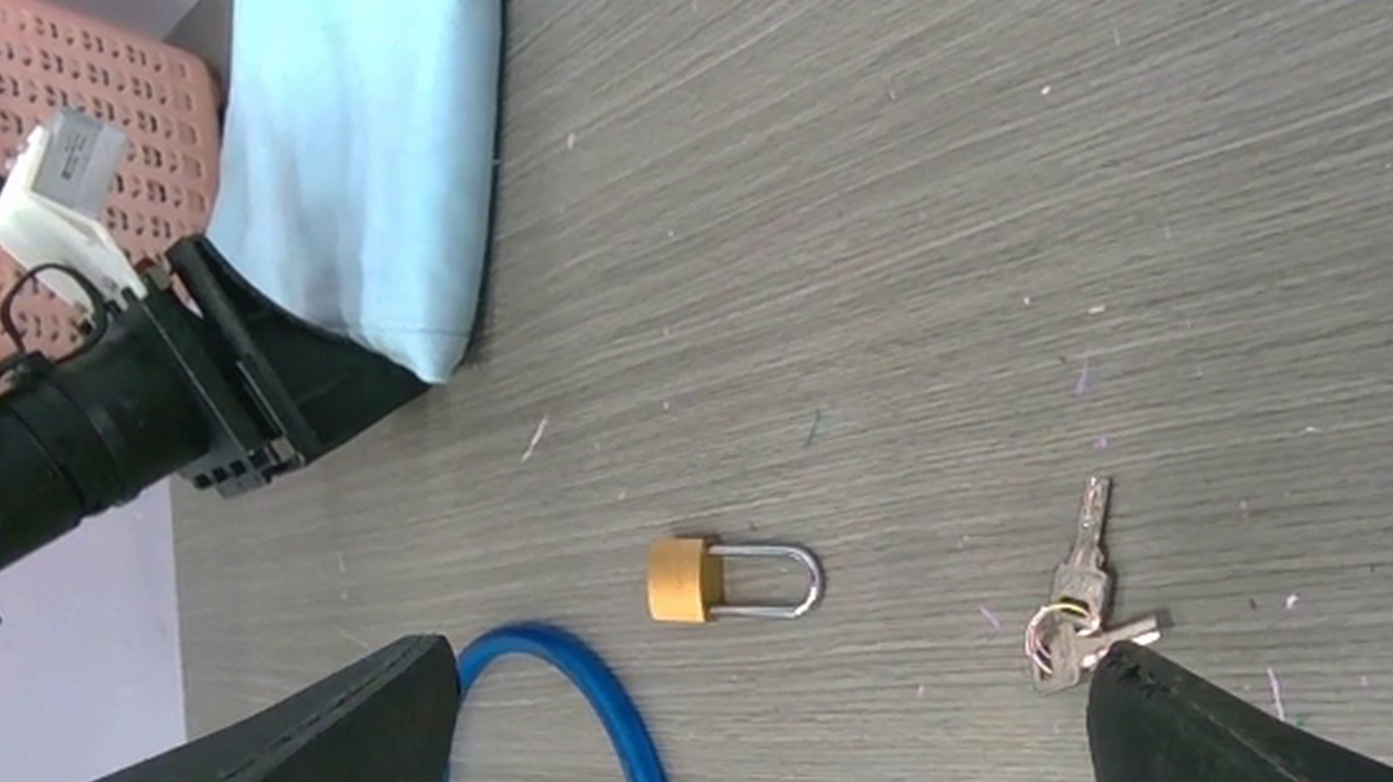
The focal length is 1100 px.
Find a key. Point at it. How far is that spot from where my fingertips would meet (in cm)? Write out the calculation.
Where the fingertips would meet: at (762, 658), depth ≈ 14.9 cm
Key: at (1077, 580), depth ≈ 29.7 cm
Ahead = object depth - fingertip depth = 29.7 - 14.9 = 14.8 cm
Right of the fingertips ≈ 8.3 cm
Down from the fingertips ≈ -0.3 cm
Total distance = √(ahead² + right² + down²) = √(14.8² + 8.3² + (-0.3)²) = 17.0 cm
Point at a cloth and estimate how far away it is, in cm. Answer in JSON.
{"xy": [360, 120], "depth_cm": 48.0}
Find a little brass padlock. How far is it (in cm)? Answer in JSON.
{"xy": [690, 555], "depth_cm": 38.5}
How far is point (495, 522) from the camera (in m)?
0.48
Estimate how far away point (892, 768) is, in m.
0.34
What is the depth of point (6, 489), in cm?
38.8
